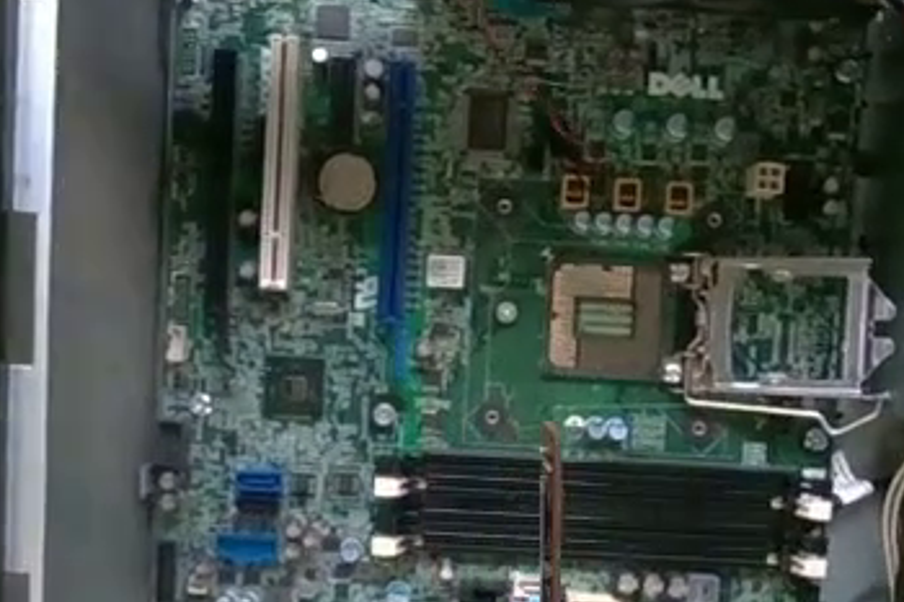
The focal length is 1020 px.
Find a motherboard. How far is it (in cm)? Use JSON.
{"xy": [473, 215], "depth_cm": 36.1}
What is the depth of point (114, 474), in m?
0.329
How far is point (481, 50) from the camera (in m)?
0.356
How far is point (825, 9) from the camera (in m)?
0.296
